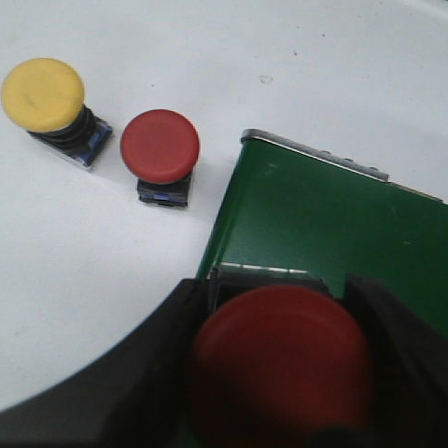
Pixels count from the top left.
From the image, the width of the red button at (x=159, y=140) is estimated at 3.8cm.
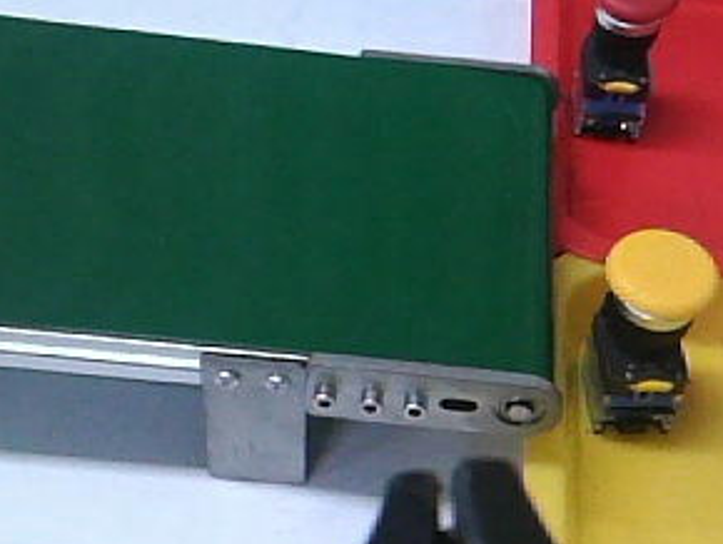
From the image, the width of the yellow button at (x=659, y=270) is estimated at 3.6cm.
